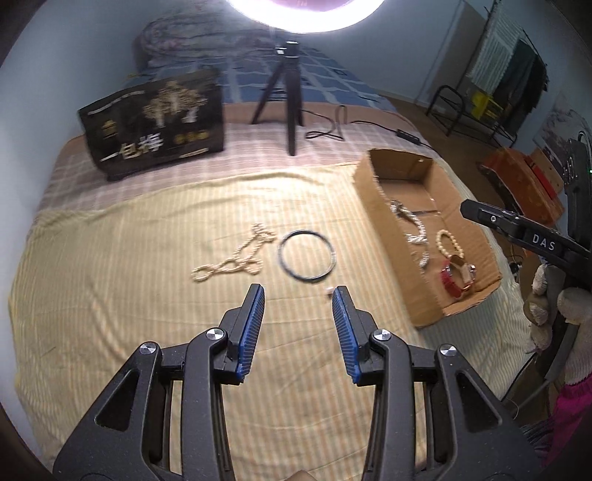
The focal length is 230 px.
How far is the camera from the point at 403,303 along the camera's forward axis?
0.864 feet

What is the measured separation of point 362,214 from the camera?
0.333 metres

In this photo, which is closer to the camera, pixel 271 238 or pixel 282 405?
pixel 282 405

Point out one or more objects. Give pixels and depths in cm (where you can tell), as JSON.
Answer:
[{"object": "dark hoop", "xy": [307, 255]}, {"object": "cardboard box", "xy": [392, 236], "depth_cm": 27.0}, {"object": "pearl strand", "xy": [233, 259]}, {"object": "silver chain", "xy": [417, 238]}]

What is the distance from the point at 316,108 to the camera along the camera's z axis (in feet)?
1.686

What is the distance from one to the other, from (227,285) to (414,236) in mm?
273

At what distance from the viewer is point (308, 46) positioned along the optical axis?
1182mm

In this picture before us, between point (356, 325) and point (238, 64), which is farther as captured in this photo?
point (238, 64)

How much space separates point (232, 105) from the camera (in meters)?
0.465

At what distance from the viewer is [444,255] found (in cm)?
31.0

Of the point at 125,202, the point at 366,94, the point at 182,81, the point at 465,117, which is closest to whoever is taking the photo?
the point at 182,81

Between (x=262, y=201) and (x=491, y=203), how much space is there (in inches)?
60.71

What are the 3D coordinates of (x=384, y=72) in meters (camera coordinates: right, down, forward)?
(0.741, -1.361, 1.473)

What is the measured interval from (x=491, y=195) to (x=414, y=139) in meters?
1.232

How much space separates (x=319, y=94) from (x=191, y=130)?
1.571 ft

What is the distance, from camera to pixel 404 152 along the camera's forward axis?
0.342 m

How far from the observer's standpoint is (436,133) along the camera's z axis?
144.0cm

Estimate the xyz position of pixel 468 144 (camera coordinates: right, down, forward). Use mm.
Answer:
(1590, -827, 1544)
